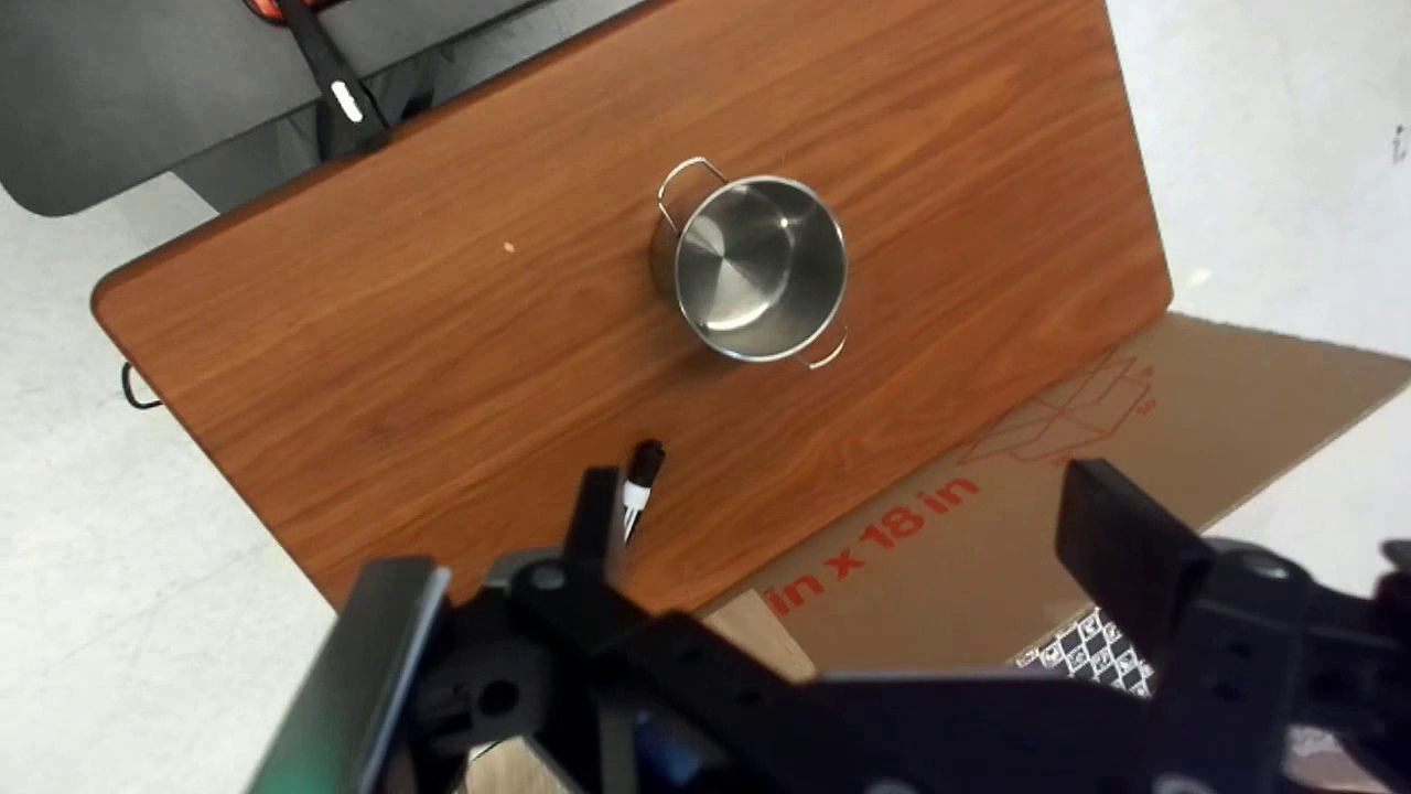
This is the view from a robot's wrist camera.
will need to grip the silver pot near <760, 271>, how wide is it
In centimeters, please. Tell me briefly.

Approximately 9.6 centimeters.

Checking: how far is the silver pot near <760, 271> from my camera right now? In centimeters, please. Tell me briefly.

About 46.4 centimeters.

the depth at the wooden table near <440, 330>? In centimeters, please. Tell me briefly.

Maybe 43.1 centimeters.

